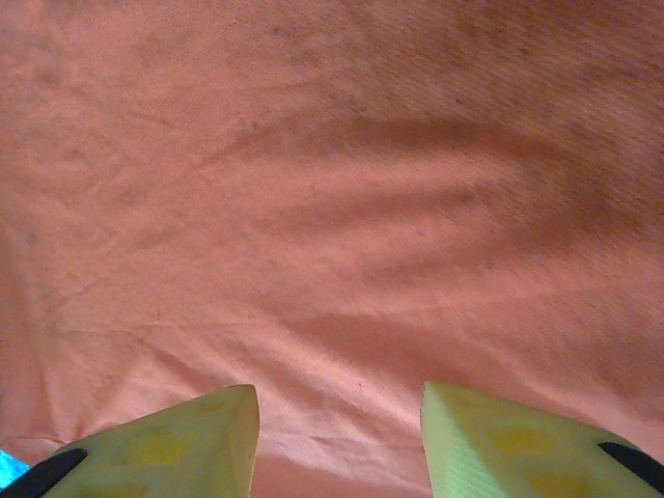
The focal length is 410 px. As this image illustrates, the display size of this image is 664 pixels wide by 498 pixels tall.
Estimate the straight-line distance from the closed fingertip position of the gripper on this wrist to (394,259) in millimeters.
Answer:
65

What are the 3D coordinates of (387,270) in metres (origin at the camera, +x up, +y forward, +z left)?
(-0.008, 0.149, -0.019)

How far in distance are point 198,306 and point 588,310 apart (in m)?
0.17

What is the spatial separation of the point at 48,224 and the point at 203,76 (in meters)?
0.16

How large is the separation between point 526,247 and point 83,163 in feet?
0.69

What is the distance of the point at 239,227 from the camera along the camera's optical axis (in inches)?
6.84

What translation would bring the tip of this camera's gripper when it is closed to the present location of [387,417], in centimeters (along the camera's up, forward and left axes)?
(-3.7, 8.0, -2.1)

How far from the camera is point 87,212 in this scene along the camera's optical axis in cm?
21.9

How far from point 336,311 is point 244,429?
8.7 centimetres

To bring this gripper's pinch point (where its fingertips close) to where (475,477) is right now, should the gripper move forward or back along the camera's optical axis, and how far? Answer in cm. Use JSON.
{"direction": "back", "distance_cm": 3.2}

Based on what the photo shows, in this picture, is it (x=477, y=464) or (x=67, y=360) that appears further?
(x=67, y=360)

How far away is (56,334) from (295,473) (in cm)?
19.7

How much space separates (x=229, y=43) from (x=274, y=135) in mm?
36

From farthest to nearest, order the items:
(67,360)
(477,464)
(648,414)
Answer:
(67,360) > (648,414) > (477,464)

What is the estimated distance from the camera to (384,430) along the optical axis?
6.95 inches

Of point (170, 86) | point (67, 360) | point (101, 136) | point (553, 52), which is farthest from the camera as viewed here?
point (67, 360)

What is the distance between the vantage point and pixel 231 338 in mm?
200

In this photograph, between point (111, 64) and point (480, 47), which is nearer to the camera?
point (480, 47)

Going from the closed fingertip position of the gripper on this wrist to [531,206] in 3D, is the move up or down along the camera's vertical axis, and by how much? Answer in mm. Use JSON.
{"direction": "up", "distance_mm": 48}

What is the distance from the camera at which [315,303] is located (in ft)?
0.55

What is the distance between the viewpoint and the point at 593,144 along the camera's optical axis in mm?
108

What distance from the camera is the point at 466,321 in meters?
0.14

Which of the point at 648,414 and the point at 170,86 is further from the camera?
the point at 170,86

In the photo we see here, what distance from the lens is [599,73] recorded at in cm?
10.2

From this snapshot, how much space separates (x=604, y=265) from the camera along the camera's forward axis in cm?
11.7

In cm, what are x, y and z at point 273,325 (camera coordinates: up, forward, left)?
(-3.5, 18.4, 2.8)

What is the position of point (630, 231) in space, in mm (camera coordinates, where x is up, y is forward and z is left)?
(5, 111, -82)
